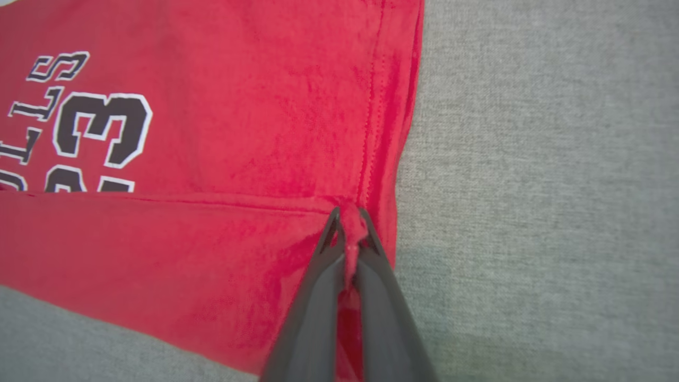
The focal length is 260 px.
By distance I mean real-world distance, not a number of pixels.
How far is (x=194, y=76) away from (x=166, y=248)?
90mm

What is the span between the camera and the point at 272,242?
4.55 inches

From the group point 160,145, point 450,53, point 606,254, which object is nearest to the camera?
point 606,254

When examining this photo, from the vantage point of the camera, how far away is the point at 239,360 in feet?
0.374

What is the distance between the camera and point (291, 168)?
120 mm

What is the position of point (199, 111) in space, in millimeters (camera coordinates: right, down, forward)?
(-71, -40, 132)

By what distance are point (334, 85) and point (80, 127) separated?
16.3cm

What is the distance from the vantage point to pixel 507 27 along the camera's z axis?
11.5 centimetres

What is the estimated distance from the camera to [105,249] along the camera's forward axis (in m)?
0.137

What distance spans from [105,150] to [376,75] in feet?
0.520

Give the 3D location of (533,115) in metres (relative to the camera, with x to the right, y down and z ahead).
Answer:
(0.081, -0.031, 0.106)

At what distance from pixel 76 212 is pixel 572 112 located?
254 millimetres

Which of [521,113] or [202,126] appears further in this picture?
[202,126]

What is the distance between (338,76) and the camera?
4.83 inches

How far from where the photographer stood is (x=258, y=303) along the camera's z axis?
115 millimetres

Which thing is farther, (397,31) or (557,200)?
(397,31)

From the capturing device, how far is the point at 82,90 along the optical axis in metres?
0.162

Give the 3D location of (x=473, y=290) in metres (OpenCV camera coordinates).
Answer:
(0.053, 0.039, 0.101)

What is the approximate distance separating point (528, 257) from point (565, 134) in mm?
52

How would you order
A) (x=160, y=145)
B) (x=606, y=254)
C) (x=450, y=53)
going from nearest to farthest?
(x=606, y=254)
(x=450, y=53)
(x=160, y=145)

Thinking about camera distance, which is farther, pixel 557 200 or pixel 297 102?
pixel 297 102

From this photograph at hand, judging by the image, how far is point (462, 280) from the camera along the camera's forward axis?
0.102 m

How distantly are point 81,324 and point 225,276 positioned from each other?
0.110m
